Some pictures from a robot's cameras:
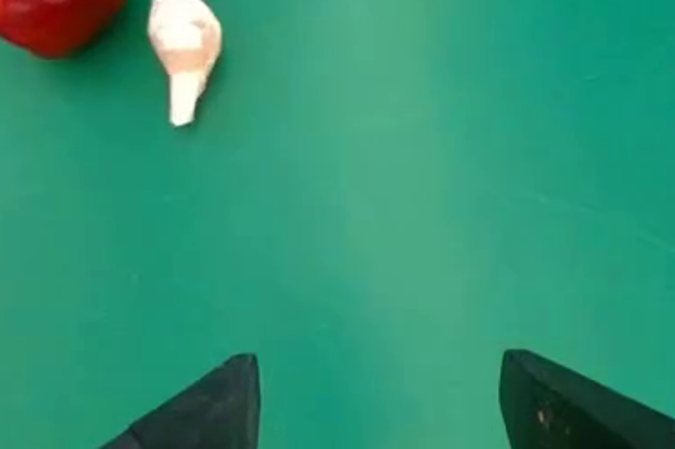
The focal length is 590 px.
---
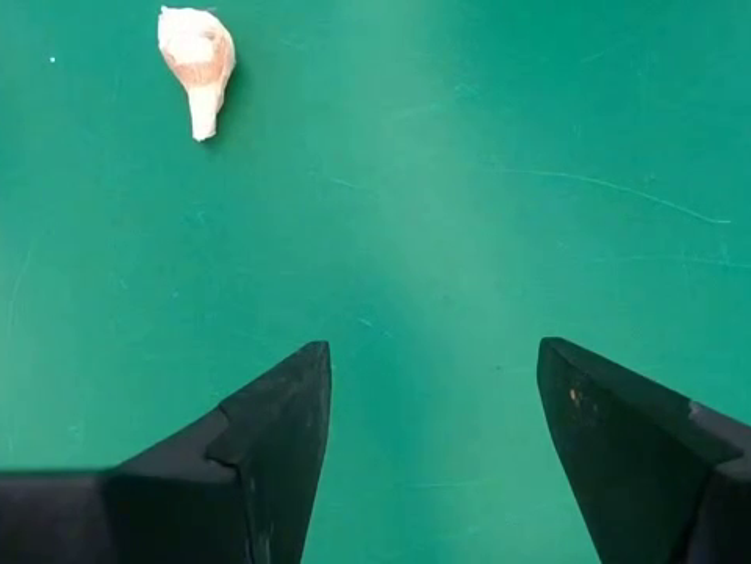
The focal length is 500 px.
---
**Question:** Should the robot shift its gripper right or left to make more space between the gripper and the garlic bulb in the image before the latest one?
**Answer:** right

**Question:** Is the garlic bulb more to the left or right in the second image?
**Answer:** left

